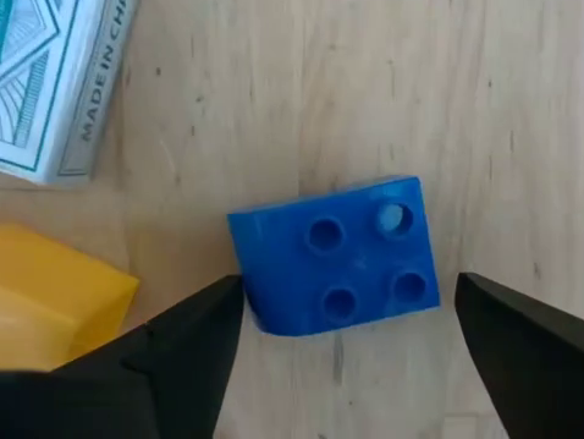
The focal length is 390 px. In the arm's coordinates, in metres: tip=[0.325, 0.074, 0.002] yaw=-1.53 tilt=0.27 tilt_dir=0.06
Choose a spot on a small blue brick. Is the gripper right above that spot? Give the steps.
Small blue brick: pixel (339, 254)
Spot straight below the gripper: (347, 288)
Error right in the image ~ -0.003 m
Error up in the image ~ 0.013 m
Image right, in the arm's axes = (cos(yaw), sin(yaw)) = (cos(-1.53), sin(-1.53)) = (0.041, -0.999)
Image up, in the arm's axes = (-sin(yaw), cos(yaw)) = (0.999, 0.041)
Move = error right * image right + error up * image up = -0.003 * (0.041, -0.999) + 0.013 * (0.999, 0.041) = (0.013, 0.004) m
Target = tip + move = (0.325, 0.074) + (0.013, 0.004) = (0.338, 0.078) m
Length of the move = sqrt(0.013**2 + 0.004**2) = 0.014 m
Lined up (within 0.02 m)? 0.014 < 0.02, so yes
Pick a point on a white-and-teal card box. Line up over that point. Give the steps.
White-and-teal card box: pixel (15, 72)
Spot straight below the gripper: (347, 288)
Error right in the image ~ -0.072 m
Error up in the image ~ 0.052 m
Image right, in the arm's axes = (cos(yaw), sin(yaw)) = (cos(-1.53), sin(-1.53)) = (0.041, -0.999)
Image up, in the arm's axes = (-sin(yaw), cos(yaw)) = (0.999, 0.041)
Move = error right * image right + error up * image up = -0.072 * (0.041, -0.999) + 0.052 * (0.999, 0.041) = (0.049, 0.074) m
Target = tip + move = (0.325, 0.074) + (0.049, 0.074) = (0.374, 0.148) m
Length of the move = sqrt(0.049**2 + 0.074**2) = 0.089 m
Lined up already (within 0.02 m)? 0.089 >= 0.02, so no
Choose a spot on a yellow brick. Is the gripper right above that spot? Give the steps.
Yellow brick: pixel (15, 305)
Spot straight below the gripper: (347, 288)
Error right in the image ~ -0.068 m
Error up in the image ~ 0.005 m (measured in the arm's xy plane; from this camera angle, the point appears below the landing spot)
Image right, in the arm's axes = (cos(yaw), sin(yaw)) = (cos(-1.53), sin(-1.53)) = (0.041, -0.999)
Image up, in the arm's axes = (-sin(yaw), cos(yaw)) = (0.999, 0.041)
Move = error right * image right + error up * image up = -0.068 * (0.041, -0.999) + 0.005 * (0.999, 0.041) = (0.002, 0.068) m
Target = tip + move = (0.325, 0.074) + (0.002, 0.068) = (0.327, 0.142) m
Length of the move = sqrt(0.002**2 + 0.068**2) = 0.068 m
Lined up (within 0.02 m)? 0.068 >= 0.02, so no
